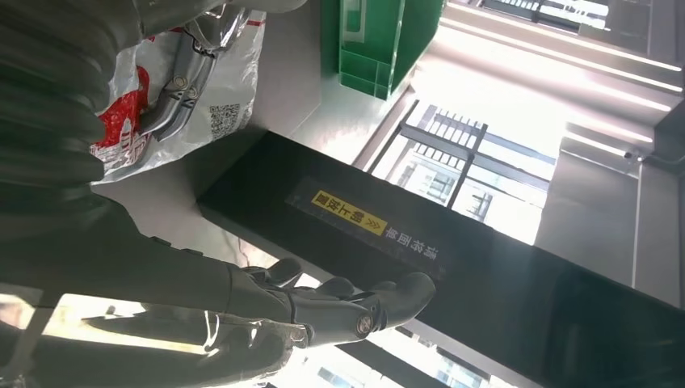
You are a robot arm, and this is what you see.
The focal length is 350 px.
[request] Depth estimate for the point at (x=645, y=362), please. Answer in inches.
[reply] 10.9
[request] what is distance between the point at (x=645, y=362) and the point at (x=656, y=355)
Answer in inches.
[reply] 0.5
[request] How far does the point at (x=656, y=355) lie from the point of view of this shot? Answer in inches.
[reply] 11.0
